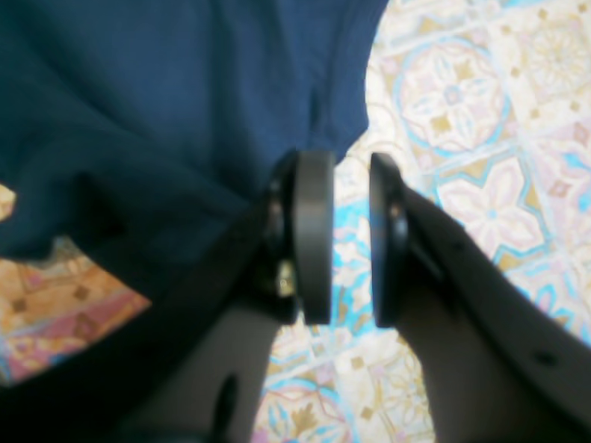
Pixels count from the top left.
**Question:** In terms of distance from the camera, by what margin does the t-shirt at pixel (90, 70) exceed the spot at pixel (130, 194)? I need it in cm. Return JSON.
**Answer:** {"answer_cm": 3.9}

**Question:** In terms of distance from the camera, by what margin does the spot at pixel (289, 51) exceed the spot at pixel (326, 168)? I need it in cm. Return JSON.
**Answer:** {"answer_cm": 17.0}

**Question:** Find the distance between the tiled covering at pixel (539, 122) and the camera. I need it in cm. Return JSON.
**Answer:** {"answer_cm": 27.6}

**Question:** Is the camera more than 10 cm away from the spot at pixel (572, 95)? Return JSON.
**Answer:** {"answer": true}

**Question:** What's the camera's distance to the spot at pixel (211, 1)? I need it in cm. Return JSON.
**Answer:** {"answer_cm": 27.0}

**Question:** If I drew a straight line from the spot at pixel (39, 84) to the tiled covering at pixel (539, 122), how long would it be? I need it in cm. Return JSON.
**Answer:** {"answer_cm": 33.3}

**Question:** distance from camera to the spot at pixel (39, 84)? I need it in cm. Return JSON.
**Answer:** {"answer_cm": 26.7}

